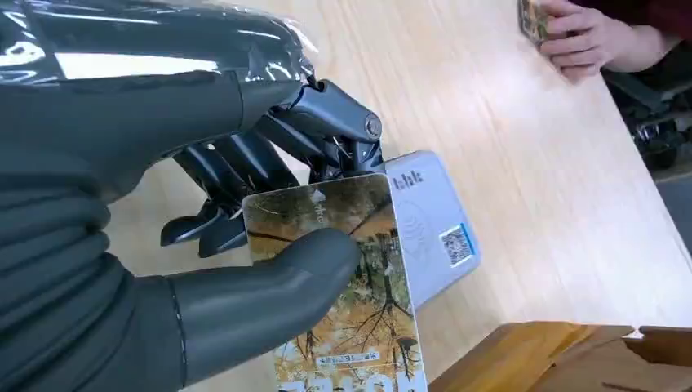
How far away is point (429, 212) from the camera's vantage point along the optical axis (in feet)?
0.665

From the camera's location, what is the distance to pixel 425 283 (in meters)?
0.190

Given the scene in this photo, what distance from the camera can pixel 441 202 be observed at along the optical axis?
209mm

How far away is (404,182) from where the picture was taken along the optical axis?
20.0 cm

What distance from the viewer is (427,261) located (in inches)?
7.64

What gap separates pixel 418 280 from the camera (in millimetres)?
189
